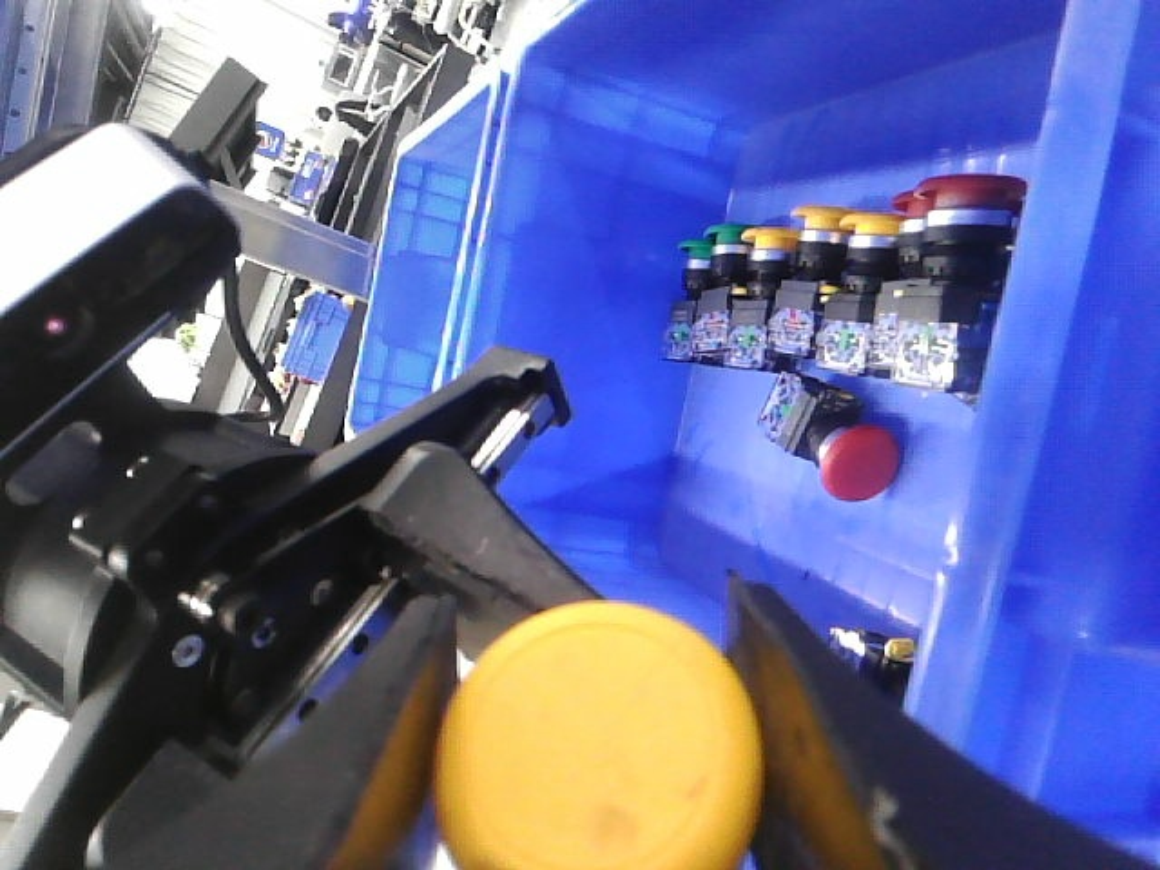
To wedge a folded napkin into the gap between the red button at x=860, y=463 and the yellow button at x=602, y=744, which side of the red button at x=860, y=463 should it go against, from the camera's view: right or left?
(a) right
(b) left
b
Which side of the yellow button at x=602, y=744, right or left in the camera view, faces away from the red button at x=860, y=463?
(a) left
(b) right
a
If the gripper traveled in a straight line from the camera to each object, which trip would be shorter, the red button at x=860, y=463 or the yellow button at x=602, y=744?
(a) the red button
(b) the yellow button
b
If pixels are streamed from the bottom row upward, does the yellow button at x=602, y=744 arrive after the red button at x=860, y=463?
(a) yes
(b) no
b
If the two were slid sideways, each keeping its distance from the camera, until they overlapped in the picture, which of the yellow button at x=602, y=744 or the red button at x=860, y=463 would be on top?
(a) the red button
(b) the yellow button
b
